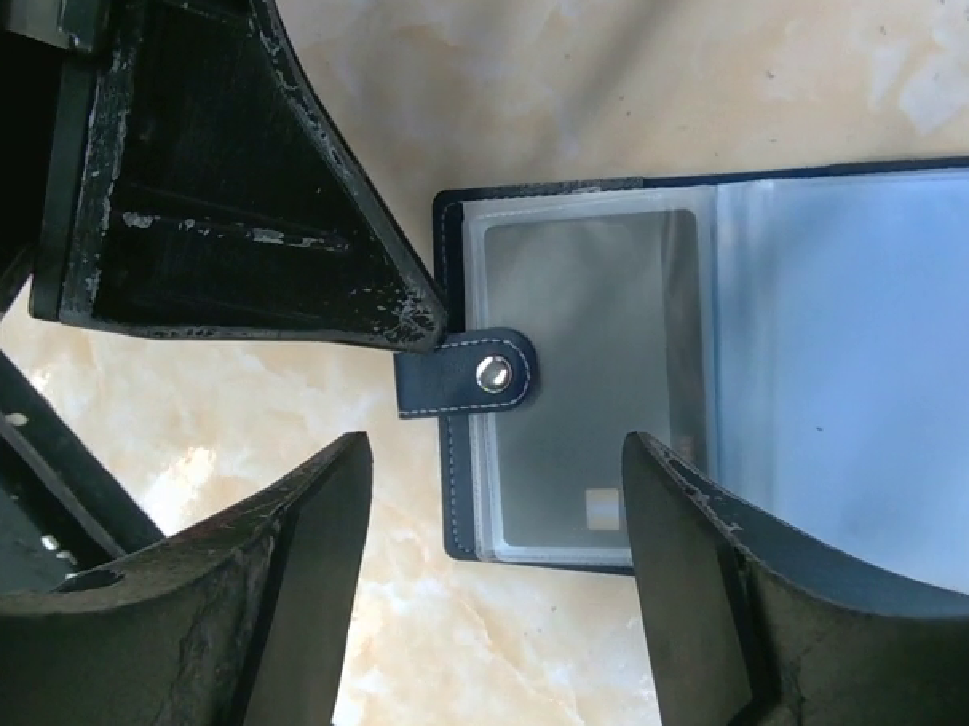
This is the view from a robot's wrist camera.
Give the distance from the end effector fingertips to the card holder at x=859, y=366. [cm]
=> Around 8.8 centimeters, I'd say.
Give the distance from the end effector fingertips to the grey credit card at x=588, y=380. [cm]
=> Around 4.0 centimeters, I'd say.
